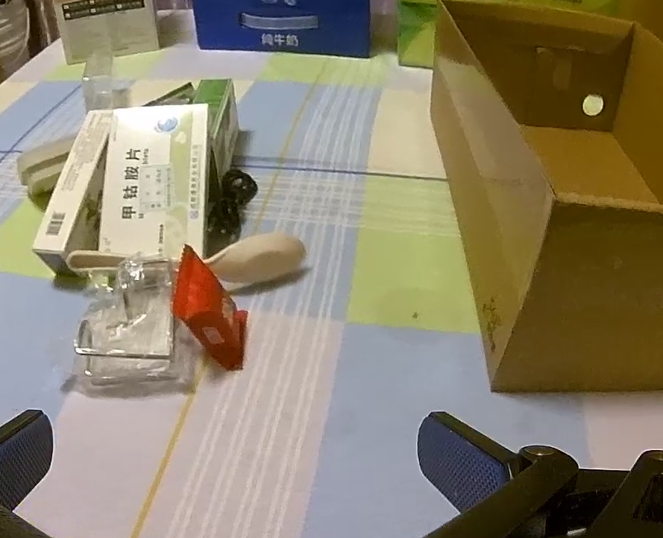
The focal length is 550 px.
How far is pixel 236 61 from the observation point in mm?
652

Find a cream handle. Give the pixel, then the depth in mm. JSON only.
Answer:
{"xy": [259, 255], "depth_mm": 343}

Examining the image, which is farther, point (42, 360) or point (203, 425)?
point (42, 360)

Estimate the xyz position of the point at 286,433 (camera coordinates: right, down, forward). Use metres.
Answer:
(-0.022, 0.084, 0.279)

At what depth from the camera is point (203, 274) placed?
29.2cm

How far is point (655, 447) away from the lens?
0.27 m

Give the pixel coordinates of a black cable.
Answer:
(233, 202)

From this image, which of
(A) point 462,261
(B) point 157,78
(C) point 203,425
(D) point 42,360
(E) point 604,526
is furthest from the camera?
(B) point 157,78

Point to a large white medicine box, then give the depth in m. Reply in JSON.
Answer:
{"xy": [155, 181], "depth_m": 0.355}

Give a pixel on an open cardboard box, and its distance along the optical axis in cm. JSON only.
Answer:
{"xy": [611, 228], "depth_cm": 22.4}

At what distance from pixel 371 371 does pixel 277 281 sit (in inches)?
3.69

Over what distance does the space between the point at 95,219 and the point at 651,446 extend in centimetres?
38.5

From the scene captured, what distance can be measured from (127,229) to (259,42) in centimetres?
41.3

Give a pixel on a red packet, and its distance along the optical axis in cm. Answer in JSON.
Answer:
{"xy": [210, 308], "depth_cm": 28.5}

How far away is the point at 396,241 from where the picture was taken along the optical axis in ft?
1.32

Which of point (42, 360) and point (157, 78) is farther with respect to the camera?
point (157, 78)

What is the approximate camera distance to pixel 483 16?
466 mm

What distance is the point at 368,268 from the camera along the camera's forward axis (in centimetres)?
38.0

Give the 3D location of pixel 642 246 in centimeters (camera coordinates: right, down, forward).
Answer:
(14.4, -1.1, 22.9)

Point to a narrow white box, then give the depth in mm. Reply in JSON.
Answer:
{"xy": [74, 198], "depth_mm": 346}

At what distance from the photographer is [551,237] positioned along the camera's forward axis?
0.755ft

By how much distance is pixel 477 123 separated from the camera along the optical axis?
1.119ft

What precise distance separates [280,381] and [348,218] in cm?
15.9
